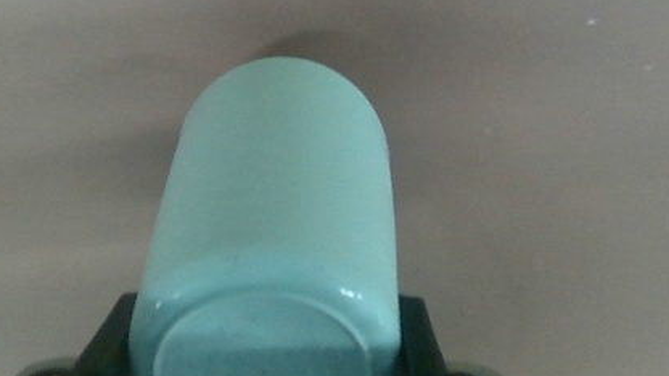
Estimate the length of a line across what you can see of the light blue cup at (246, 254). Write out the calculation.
Real size ≈ 5.5 cm
Edge pixels: (153, 236), (395, 285)
Size in the image = √((395 − 153)² + (285 − 236)²) = 247 px
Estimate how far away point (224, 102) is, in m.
0.18
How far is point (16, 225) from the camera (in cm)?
27.2
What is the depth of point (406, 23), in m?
0.24
